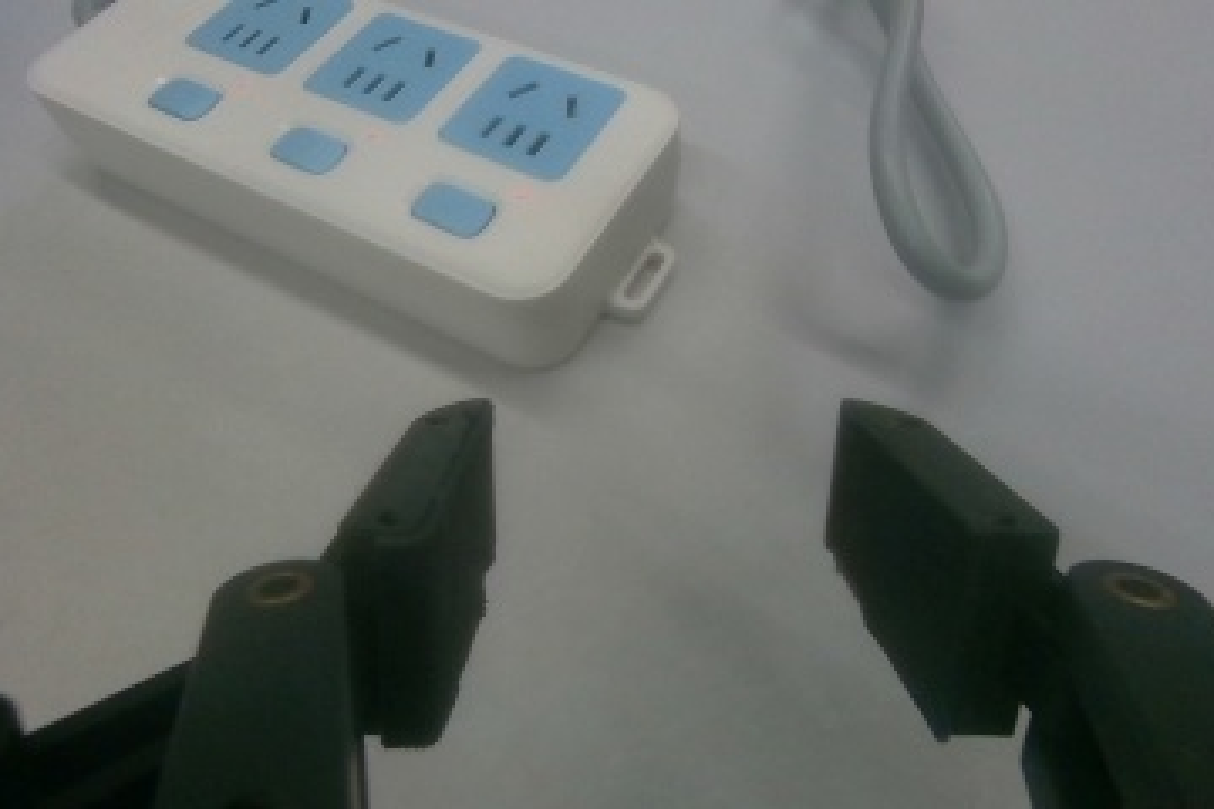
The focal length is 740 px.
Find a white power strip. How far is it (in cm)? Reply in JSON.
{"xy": [450, 166], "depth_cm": 16.7}
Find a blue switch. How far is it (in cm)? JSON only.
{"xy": [453, 210], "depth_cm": 16.0}
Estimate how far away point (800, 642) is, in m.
0.141
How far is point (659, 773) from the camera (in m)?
0.132
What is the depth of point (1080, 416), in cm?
16.1
